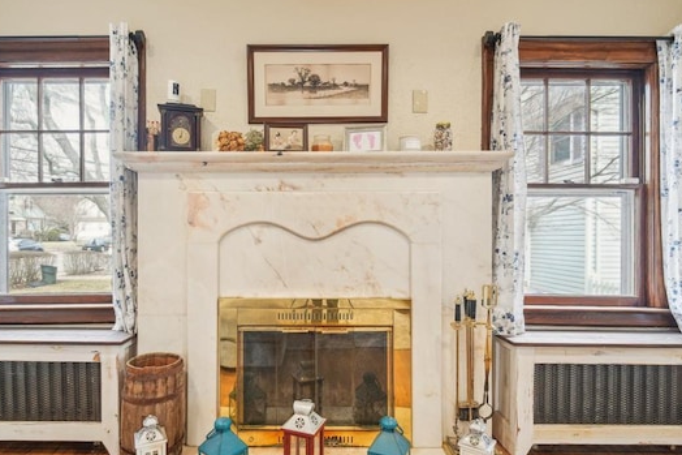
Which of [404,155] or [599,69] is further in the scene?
[599,69]

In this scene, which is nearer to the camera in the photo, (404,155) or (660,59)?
(404,155)

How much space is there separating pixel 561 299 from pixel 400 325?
1101 millimetres

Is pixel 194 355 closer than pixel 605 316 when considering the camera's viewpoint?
Yes

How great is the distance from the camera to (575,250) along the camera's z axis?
2483mm

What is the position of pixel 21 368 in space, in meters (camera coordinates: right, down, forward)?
(-1.65, 0.73, 1.87)

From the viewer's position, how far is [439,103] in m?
2.31

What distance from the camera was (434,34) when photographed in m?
2.32

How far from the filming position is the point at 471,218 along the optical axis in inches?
81.1

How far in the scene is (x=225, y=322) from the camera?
6.41 feet

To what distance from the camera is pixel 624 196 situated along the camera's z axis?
250 cm

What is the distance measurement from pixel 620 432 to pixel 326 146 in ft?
6.83

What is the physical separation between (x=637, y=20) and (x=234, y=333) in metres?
2.88

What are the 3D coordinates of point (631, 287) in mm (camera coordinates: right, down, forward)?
(1736, 365, 2462)

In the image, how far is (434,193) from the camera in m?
2.02

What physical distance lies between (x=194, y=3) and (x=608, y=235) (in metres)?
2.82

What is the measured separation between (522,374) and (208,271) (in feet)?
5.45

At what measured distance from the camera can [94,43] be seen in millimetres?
2182

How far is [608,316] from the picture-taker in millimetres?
2353

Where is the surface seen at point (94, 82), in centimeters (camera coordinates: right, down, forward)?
(-150, -88, 230)

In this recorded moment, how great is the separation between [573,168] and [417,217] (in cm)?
116
